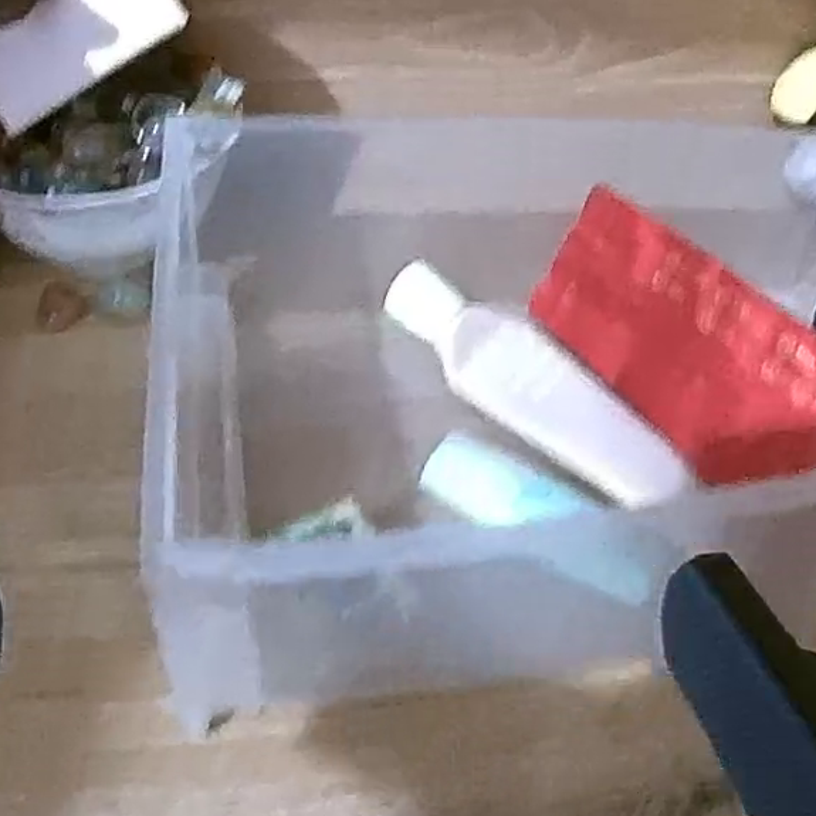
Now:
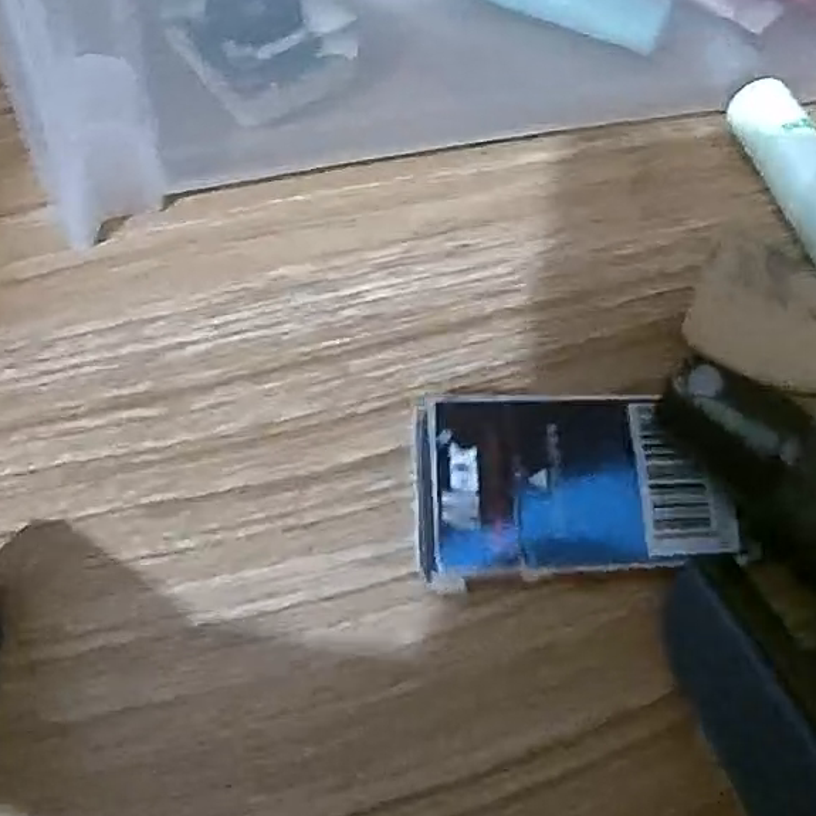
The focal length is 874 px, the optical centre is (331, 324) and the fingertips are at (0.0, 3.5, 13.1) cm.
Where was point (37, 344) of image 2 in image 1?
[162, 804]
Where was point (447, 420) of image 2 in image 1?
out of view
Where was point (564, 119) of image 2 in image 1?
[566, 665]
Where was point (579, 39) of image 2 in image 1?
[588, 595]
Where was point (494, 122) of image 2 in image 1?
[513, 667]
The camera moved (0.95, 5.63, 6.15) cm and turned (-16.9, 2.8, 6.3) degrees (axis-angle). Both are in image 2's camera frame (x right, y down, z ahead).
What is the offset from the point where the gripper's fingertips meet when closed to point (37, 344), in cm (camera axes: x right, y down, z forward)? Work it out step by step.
Match in image 1: (162, 804)
Lens distortion: too large to triangulate
Depth by eye ~ 14.0 cm
Right of the camera ~ -4.9 cm
Down from the camera ~ 0.3 cm
Offset = (right, down, depth) - fingertips = (-4.9, 0.3, 14.0) - (0.0, 3.5, 13.1) = (-4.9, -3.2, 0.9) cm
Between the fingers? no
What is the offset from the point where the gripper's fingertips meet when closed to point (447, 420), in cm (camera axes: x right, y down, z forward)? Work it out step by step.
Match in image 1: out of view, so can't triangulate
Depth by eye ~ 12.5 cm
Right of the camera = (x - centre x) * depth / focal length = (447 - 331) * 12.5 / 874 = 1.7 cm
Down from the camera = (y - centre y) * depth / focal length = (420 - 324) * 12.5 / 874 = 1.4 cm
Offset = (right, down, depth) - fingertips = (1.7, 1.4, 12.5) - (0.0, 3.5, 13.1) = (1.7, -2.1, -0.6) cm
Between the fingers? no
